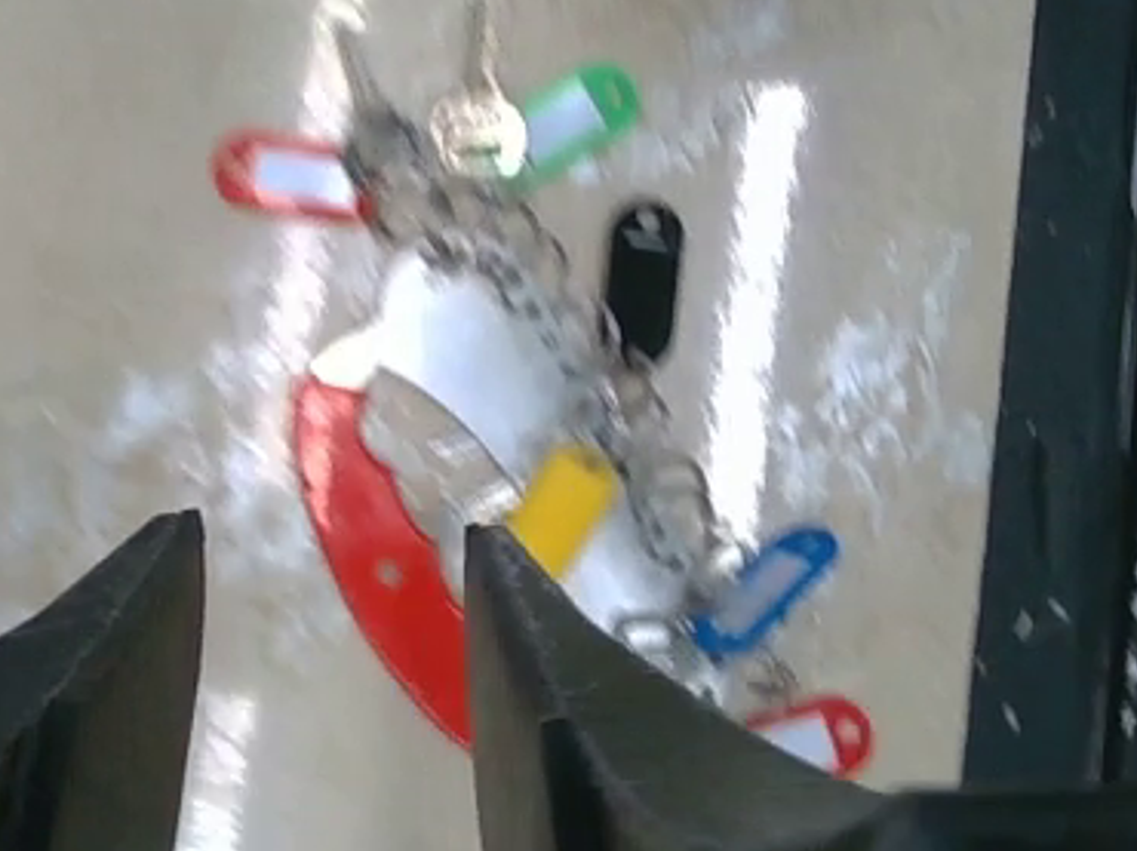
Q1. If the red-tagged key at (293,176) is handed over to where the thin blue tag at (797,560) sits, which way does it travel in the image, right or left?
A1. right

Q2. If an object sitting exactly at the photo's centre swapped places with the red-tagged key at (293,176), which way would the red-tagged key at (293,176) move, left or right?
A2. right

